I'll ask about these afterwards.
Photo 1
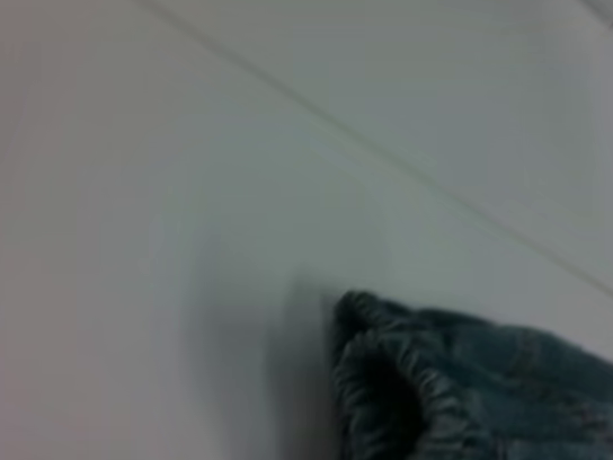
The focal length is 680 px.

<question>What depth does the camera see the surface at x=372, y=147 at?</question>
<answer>38.8 centimeters.</answer>
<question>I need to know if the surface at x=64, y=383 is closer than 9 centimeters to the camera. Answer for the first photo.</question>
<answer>no</answer>
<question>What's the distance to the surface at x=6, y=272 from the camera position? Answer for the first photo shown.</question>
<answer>Close to 21.3 centimeters.</answer>
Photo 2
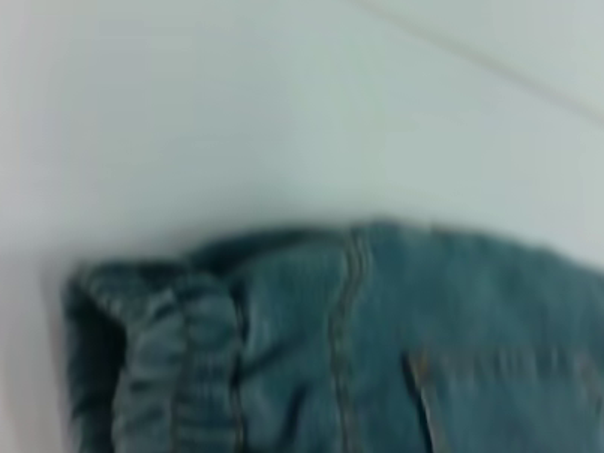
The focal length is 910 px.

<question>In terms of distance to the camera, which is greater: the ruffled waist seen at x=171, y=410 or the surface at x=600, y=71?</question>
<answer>The surface at x=600, y=71 is more distant.</answer>
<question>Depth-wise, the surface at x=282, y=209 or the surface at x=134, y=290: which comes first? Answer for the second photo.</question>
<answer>The surface at x=134, y=290, by the look of it.</answer>
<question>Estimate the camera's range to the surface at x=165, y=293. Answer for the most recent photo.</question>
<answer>The depth is 25.1 centimeters.</answer>
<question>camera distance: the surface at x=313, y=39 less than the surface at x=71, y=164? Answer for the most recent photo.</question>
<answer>no</answer>
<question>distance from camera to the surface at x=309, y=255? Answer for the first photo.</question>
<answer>Around 30.5 centimeters.</answer>
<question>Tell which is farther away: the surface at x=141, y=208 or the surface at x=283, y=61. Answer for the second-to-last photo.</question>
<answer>It would be the surface at x=283, y=61.</answer>
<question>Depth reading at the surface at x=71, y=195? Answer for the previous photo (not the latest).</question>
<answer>It's roughly 24.4 centimeters from the lens.</answer>
